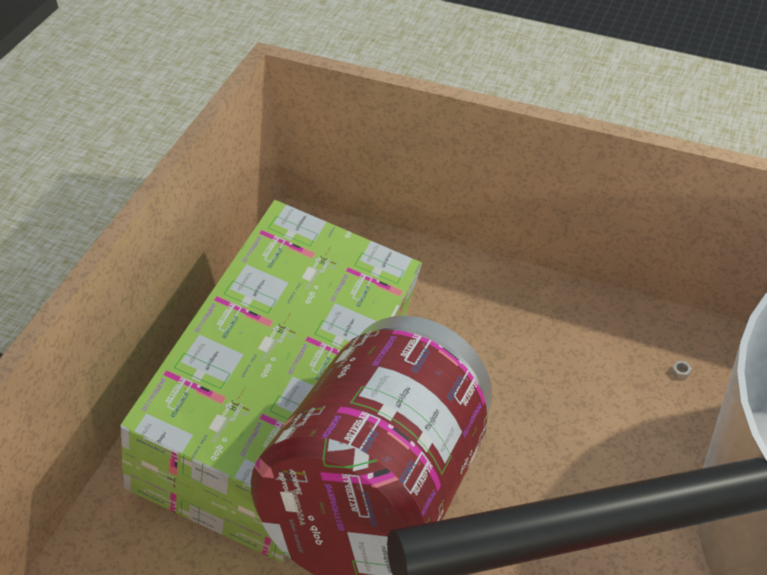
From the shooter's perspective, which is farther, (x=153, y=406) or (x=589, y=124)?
(x=589, y=124)

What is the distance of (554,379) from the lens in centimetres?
63.6

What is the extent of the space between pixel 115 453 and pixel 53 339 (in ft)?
0.354

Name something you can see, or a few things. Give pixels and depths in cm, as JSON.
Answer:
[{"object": "nut", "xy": [681, 366], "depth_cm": 63.8}, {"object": "jar", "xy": [373, 446], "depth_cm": 43.9}]

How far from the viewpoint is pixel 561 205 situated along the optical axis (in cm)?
65.4

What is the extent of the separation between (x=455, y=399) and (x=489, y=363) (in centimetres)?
16.5

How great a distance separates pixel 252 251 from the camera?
599 millimetres

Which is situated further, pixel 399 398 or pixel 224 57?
pixel 224 57

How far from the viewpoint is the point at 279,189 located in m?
0.738

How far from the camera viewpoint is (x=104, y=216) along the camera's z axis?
0.742 meters

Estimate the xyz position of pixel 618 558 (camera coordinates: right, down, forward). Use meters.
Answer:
(0.120, 0.138, 0.558)

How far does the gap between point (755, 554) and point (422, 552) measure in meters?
0.181

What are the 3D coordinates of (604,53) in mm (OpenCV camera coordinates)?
(172, -182, 854)

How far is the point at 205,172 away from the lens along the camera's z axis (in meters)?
0.628

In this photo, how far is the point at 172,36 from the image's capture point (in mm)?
882

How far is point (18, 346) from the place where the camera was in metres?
0.510

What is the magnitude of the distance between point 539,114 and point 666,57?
279 mm

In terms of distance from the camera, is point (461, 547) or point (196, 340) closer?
point (461, 547)
